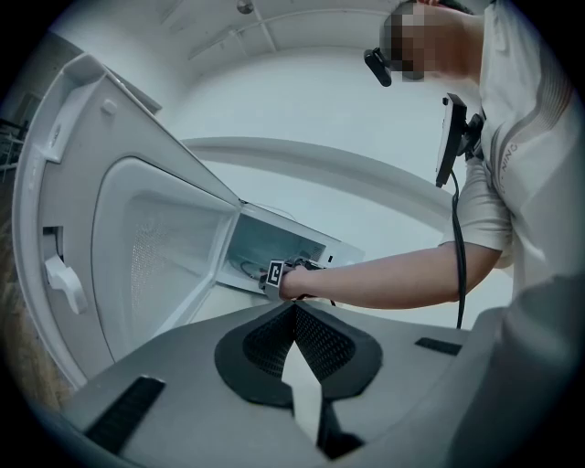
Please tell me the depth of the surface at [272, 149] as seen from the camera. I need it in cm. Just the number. 88.2
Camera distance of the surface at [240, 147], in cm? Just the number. 98.8
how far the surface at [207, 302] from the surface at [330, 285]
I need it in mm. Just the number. 285
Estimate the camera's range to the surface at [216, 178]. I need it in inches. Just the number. 5.8
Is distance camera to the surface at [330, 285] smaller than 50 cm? Yes
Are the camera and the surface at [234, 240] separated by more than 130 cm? No
